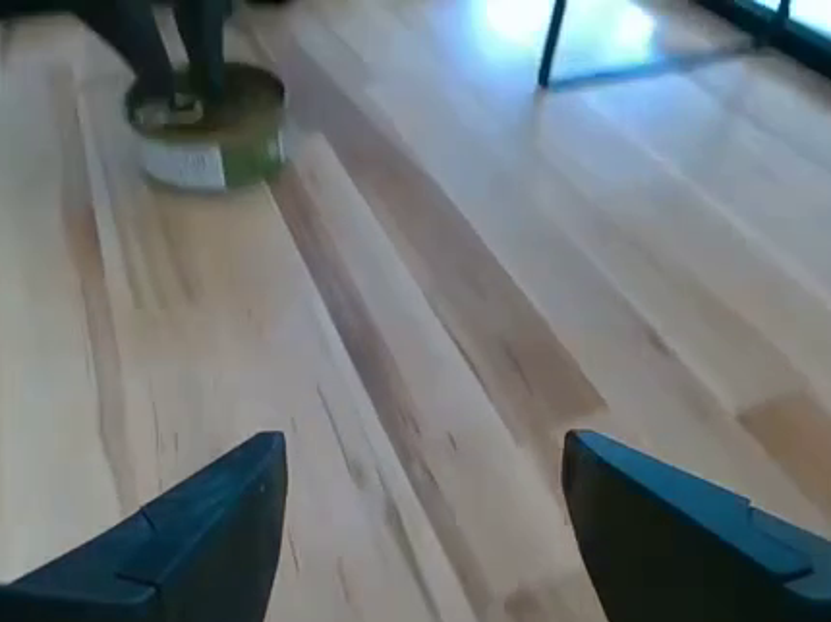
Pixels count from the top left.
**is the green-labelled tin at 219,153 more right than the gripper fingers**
No

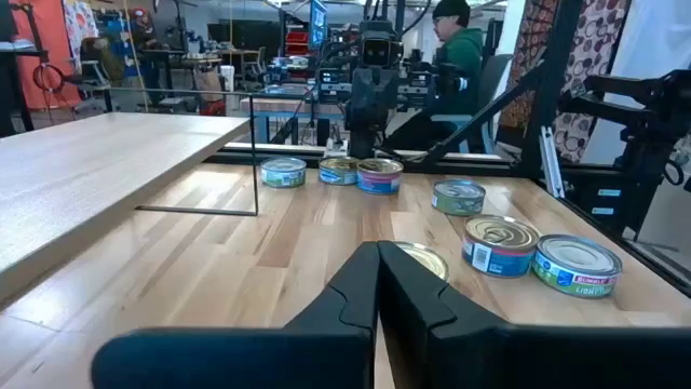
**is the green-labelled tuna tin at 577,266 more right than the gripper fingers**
Yes

